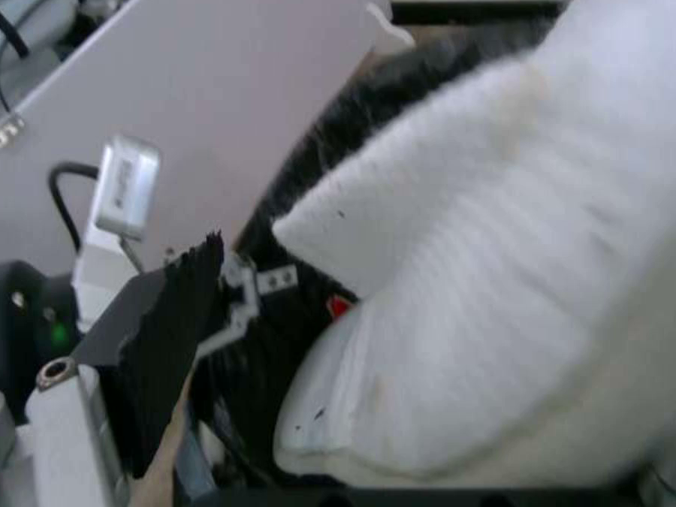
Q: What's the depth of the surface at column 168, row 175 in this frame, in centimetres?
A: 70.9 centimetres
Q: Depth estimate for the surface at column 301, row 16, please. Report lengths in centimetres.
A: 86.9 centimetres
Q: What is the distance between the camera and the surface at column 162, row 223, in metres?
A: 0.721 metres
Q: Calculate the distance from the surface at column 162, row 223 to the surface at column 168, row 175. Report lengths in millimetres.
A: 72 millimetres
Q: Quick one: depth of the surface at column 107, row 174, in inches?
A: 7.6 inches
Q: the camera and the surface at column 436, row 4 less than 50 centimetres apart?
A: no
